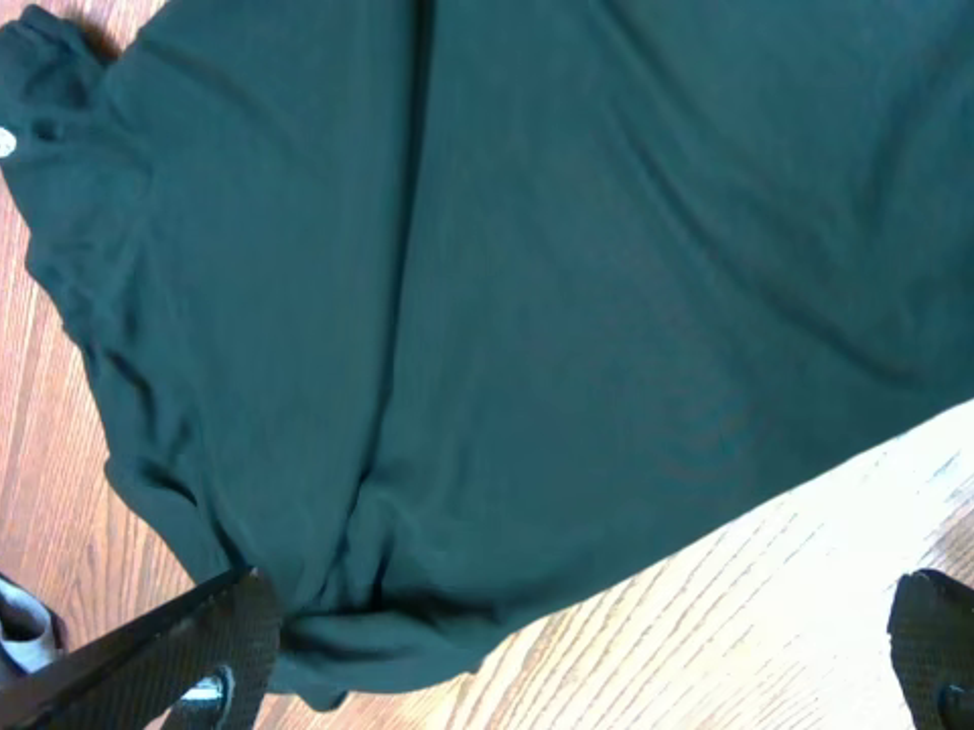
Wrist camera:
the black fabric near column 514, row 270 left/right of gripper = left
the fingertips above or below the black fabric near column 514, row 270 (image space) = below
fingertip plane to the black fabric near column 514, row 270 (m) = 0.221
